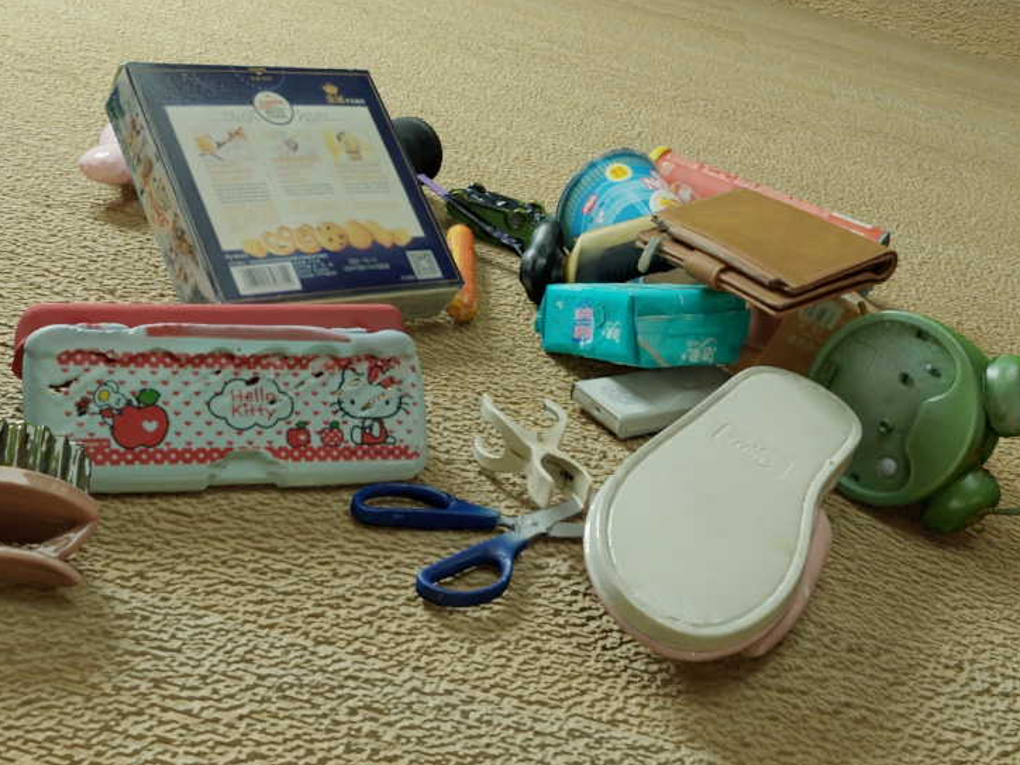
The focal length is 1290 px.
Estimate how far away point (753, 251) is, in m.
0.791
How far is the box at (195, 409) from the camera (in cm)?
67.6
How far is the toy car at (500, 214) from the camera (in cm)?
103.3
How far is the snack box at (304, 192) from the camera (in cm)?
83.0
